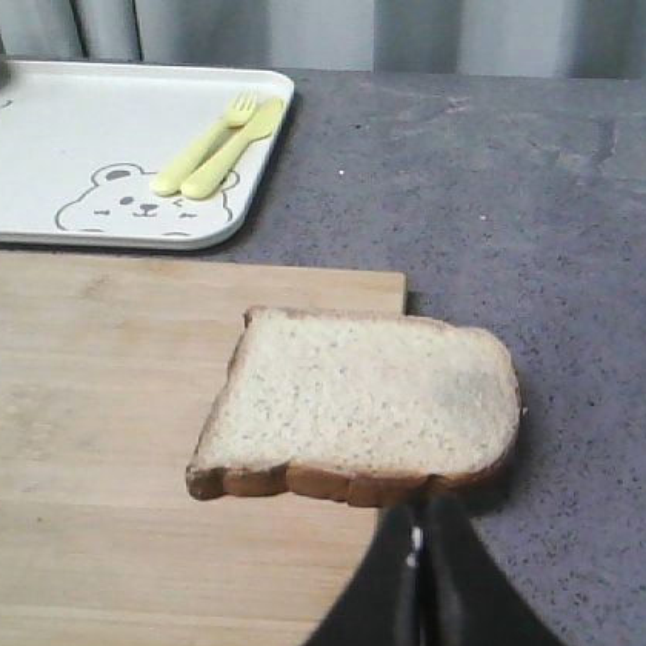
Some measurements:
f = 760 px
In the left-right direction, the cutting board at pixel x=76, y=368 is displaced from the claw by 17.3cm to the left.
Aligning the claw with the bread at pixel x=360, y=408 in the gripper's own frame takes 2.9cm to the left and 7.1cm down.
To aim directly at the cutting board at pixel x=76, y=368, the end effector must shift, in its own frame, down.
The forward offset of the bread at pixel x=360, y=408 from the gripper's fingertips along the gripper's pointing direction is 20.9cm.
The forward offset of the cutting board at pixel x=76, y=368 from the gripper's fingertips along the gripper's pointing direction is 25.1cm.
